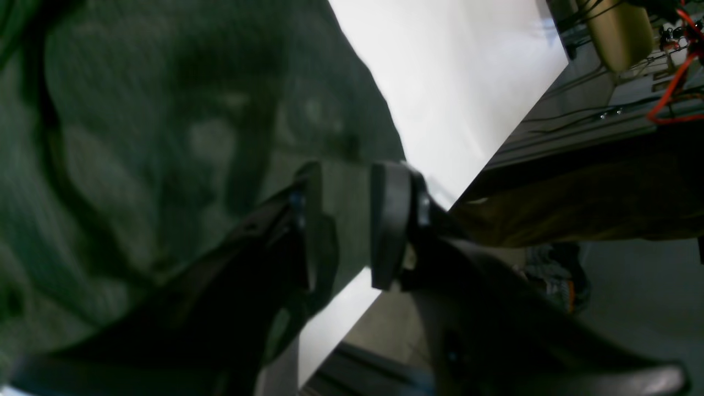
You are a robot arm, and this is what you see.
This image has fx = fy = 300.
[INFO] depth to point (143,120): 13.1 cm
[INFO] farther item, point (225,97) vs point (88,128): Point (225,97)
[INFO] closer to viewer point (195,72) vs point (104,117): Point (104,117)
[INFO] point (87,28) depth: 11.9 cm
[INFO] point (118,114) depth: 12.6 cm
